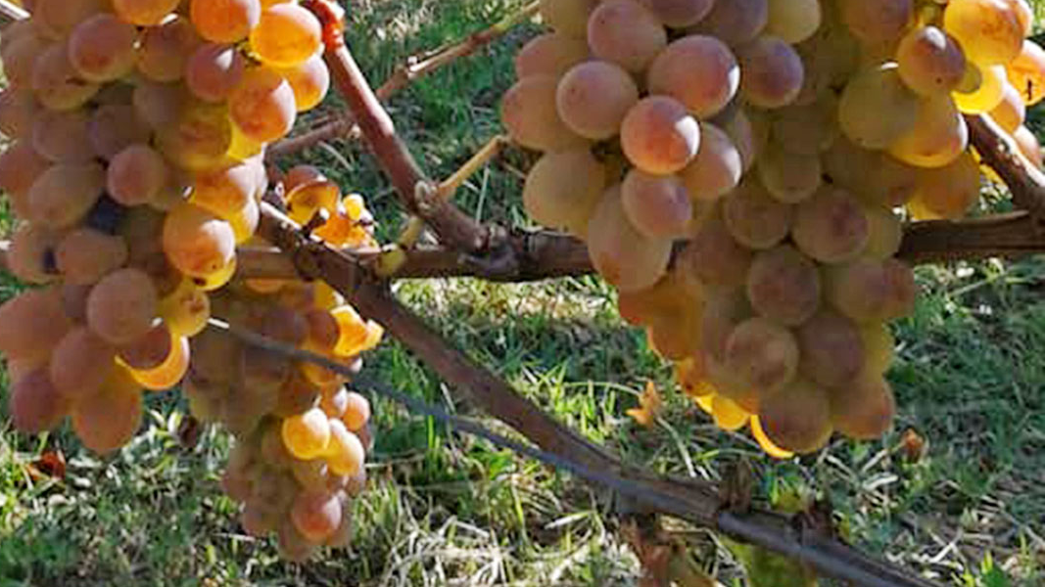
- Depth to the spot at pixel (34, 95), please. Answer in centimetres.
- 60.8 centimetres
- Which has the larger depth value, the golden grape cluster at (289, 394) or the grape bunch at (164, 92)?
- the golden grape cluster
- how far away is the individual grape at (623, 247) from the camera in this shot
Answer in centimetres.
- 52.1 centimetres
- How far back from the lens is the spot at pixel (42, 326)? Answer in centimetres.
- 60.3 centimetres
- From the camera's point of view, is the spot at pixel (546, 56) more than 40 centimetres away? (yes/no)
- yes
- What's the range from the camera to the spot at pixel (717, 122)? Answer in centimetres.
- 52.8 centimetres
